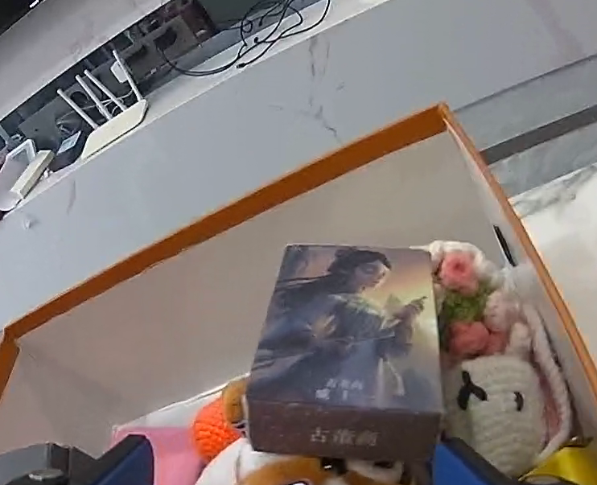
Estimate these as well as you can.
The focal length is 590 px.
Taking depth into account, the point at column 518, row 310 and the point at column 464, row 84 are 113 centimetres apart.
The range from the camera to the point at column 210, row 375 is 37 centimetres.
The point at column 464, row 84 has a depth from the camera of 128 centimetres.
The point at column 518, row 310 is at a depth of 25 centimetres.
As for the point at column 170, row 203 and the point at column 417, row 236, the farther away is the point at column 170, row 203.
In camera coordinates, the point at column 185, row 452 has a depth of 32 centimetres.
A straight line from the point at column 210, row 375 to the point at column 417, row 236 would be 16 centimetres long.
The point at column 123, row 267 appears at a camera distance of 32 centimetres.
